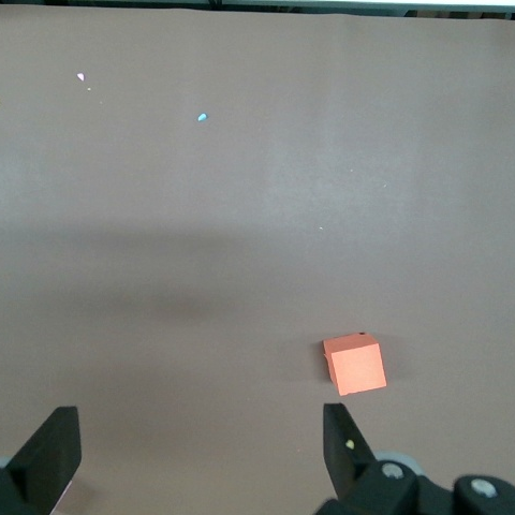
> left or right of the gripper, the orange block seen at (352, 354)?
Right
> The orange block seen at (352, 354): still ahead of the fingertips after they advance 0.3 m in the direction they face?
Yes
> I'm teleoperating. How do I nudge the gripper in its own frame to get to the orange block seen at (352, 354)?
0.170 m to the right; 0.104 m down; 0.354 m forward
